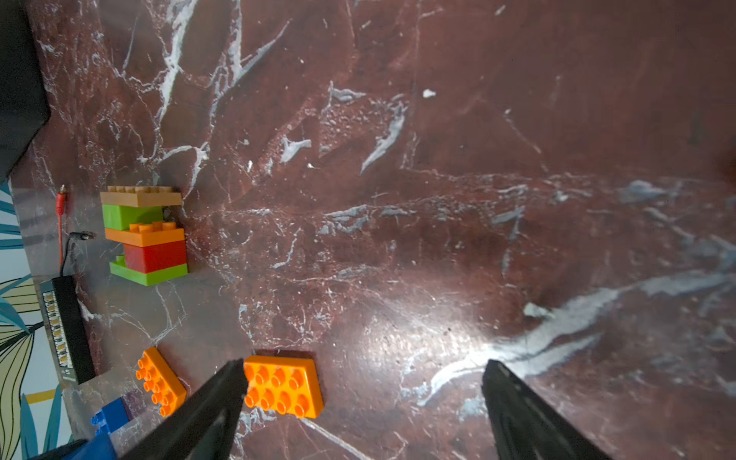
**Question:** How far must you still advance to be level with the orange brick (cm)? Tell me briefly.
**Answer:** That'd be 4.8 centimeters.

**Question:** For alignment with the orange brick, how should the TCP move across and up or down in its own frame (cm)? Tell me briefly.
**Answer:** I'd say 5.4 centimeters left and 8.2 centimeters down.

